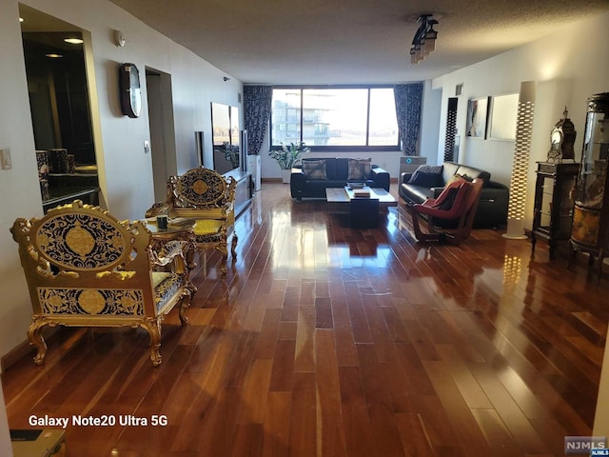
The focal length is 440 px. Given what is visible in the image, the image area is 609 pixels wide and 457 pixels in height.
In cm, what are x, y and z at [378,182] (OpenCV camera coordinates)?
(139, -87, 830)

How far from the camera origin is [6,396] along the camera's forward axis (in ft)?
7.54

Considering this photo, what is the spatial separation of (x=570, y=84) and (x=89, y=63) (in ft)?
15.3

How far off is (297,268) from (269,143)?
282 inches

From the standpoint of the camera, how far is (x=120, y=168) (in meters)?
3.84

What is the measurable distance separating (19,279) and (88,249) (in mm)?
648

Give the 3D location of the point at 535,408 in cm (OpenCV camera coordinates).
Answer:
(114, 89, 218)

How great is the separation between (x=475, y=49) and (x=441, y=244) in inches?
107

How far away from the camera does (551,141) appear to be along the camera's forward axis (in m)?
4.72

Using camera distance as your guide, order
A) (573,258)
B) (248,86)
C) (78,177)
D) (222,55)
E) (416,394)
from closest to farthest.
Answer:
(416,394), (78,177), (573,258), (222,55), (248,86)

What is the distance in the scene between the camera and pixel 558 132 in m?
4.52

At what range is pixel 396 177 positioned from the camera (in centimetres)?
1109

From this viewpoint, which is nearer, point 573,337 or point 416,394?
point 416,394

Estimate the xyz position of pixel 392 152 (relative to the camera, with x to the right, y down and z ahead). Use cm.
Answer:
(218, -187, 1091)

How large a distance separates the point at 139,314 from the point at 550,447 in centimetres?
218

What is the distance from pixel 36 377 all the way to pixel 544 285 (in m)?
3.89

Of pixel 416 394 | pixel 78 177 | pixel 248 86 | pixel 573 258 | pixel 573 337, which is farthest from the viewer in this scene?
pixel 248 86

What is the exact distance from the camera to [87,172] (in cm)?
362

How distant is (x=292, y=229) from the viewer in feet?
19.7

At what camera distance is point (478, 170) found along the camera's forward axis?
6.54m

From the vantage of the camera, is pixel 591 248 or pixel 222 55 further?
pixel 222 55

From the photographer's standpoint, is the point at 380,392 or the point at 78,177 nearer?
the point at 380,392

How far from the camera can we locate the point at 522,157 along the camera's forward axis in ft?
17.6
